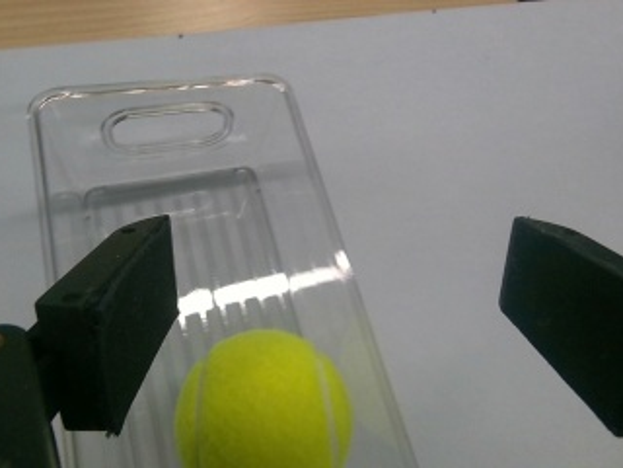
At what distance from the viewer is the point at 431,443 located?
0.714ft

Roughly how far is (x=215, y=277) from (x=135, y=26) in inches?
6.99

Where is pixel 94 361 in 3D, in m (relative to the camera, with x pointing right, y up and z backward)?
(-0.035, -0.021, -0.066)

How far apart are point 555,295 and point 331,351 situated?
15.0 cm

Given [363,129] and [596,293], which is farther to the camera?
[363,129]

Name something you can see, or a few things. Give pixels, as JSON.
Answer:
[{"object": "ball", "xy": [267, 400]}, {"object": "tray", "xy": [166, 92]}]

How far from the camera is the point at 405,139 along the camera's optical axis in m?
0.287

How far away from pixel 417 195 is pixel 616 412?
205 millimetres

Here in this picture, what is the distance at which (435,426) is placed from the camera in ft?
0.727

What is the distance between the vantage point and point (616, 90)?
1.183 feet

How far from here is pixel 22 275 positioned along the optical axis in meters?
0.200

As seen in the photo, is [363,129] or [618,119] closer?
[363,129]

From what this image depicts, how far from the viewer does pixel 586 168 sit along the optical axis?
319 mm

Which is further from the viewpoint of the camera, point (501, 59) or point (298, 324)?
point (501, 59)

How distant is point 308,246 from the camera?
0.794ft

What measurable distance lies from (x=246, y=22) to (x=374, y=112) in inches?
4.32

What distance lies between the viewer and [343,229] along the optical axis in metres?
0.251

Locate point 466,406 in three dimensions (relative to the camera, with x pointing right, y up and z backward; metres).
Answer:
(0.083, -0.093, -0.230)
